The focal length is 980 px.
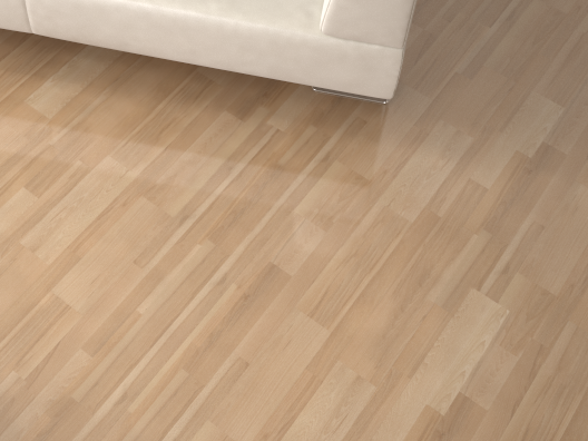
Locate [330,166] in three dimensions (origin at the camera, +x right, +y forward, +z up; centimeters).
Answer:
(9, 241, 13)

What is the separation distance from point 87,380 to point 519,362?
0.91m

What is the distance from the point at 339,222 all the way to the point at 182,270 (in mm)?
385

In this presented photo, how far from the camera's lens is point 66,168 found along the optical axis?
2.35 m

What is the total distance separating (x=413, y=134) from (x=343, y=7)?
536 millimetres

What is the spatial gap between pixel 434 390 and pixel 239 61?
0.83m

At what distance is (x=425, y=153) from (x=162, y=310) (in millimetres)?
763

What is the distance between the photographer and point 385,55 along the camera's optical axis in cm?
215

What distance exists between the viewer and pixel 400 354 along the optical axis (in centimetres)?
218

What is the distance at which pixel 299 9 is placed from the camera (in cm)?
215

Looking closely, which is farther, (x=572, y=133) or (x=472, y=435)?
(x=572, y=133)

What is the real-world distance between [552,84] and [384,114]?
1.52 ft

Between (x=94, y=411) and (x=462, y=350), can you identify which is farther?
(x=462, y=350)

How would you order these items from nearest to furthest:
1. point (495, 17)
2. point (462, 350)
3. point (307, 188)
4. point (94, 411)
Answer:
point (94, 411) < point (462, 350) < point (307, 188) < point (495, 17)

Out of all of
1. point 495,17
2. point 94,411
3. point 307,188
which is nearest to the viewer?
point 94,411

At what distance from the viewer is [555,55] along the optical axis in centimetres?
265

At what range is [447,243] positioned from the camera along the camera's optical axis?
2327 mm

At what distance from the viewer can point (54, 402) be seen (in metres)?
2.06

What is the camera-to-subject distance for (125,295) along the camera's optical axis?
2194 mm

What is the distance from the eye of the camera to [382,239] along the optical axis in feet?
7.60

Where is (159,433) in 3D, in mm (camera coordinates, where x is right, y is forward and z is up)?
(-273, 2050, -423)

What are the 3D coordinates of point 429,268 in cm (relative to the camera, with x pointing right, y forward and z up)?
(30, 229, -10)
